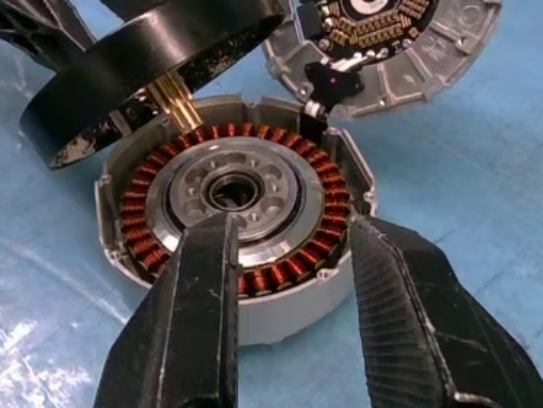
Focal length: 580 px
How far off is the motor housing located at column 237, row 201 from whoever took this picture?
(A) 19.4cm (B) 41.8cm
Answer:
A
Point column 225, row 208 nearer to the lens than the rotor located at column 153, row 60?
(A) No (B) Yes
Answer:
A
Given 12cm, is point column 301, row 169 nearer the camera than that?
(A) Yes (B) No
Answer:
B
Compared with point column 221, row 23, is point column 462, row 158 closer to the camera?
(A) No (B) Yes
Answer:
A
